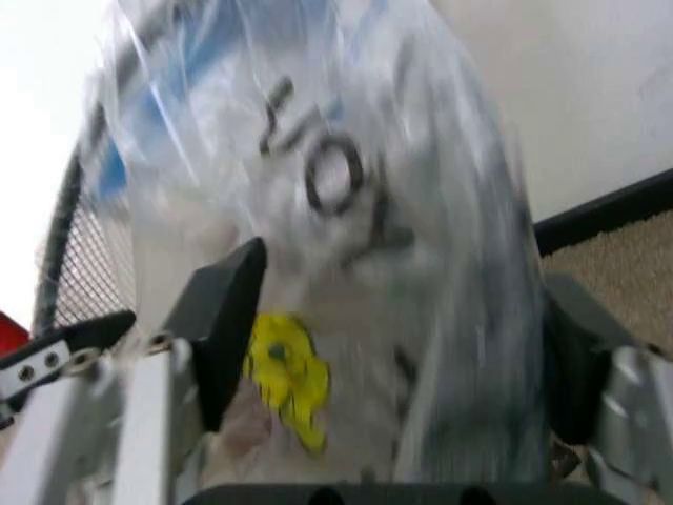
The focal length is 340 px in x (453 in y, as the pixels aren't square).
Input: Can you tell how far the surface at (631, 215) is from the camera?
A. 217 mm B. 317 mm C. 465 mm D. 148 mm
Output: C
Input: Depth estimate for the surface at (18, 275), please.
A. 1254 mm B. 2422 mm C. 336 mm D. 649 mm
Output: D
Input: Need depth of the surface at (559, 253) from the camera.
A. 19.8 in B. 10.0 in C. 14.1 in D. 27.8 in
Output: A
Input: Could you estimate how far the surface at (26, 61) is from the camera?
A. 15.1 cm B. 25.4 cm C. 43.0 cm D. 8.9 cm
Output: C
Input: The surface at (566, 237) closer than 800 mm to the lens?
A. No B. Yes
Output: B
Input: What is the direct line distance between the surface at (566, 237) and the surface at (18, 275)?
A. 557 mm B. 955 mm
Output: B
